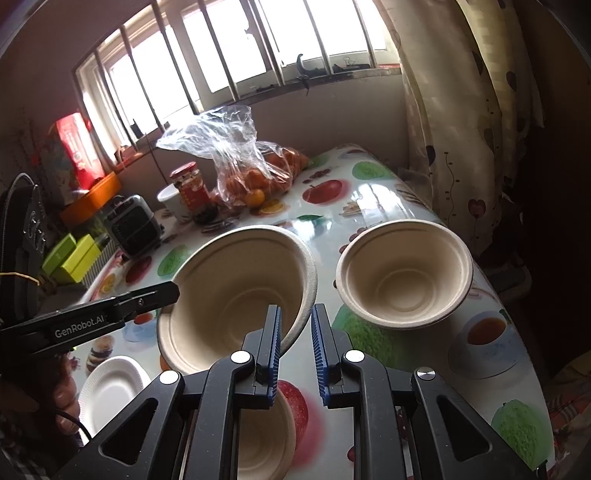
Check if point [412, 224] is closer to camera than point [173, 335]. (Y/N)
N
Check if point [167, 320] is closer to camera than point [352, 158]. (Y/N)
Y
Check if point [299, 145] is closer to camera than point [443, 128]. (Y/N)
N
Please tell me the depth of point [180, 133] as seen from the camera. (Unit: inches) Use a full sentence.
The range from the camera to point [180, 133] is 18.5 in.
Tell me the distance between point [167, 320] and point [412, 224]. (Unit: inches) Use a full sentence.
The straight-line distance between point [167, 320] and point [412, 224] is 9.9 in.
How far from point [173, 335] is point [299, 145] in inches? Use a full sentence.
Measured point to point, point [299, 145] and point [173, 335] are 24.5 in apart.
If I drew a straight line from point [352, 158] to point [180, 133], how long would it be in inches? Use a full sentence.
Point [352, 158] and point [180, 133] are 16.3 in apart.
